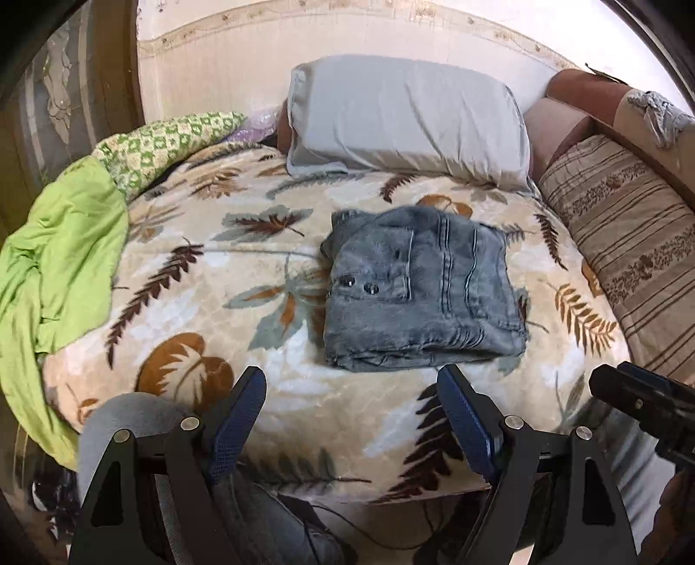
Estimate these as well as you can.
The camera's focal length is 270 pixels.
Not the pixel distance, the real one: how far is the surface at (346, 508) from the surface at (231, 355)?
18.7 inches
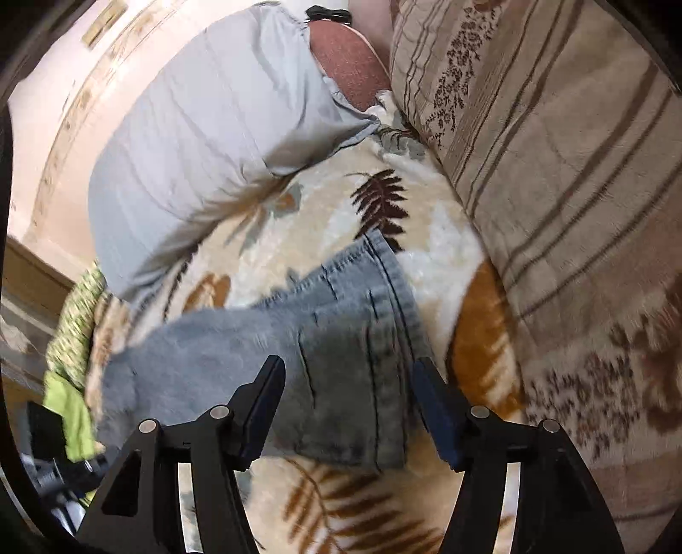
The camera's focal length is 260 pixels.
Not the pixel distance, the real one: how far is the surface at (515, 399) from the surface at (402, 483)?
3.8 inches
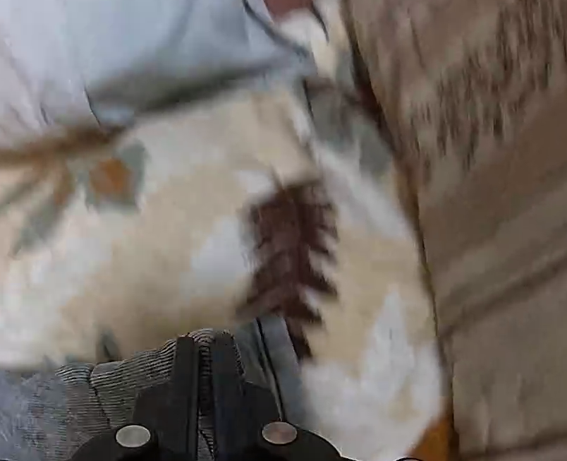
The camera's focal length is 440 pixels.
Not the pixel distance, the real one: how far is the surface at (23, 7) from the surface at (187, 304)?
9.6 inches
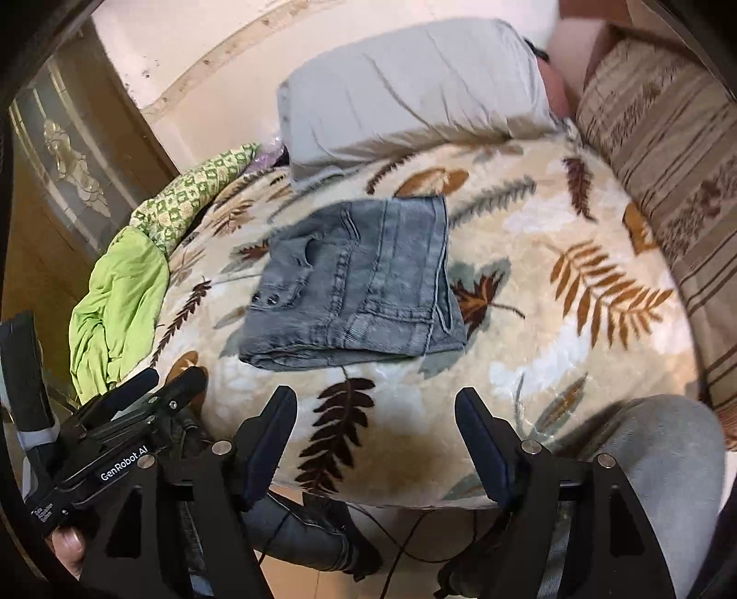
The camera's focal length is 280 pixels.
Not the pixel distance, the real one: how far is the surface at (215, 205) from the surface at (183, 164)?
23.9 inches
